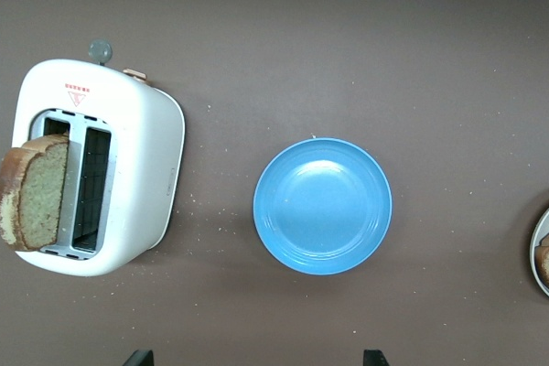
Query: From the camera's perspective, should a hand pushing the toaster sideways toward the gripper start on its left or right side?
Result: Left
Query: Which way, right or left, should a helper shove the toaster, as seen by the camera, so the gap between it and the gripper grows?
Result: Left
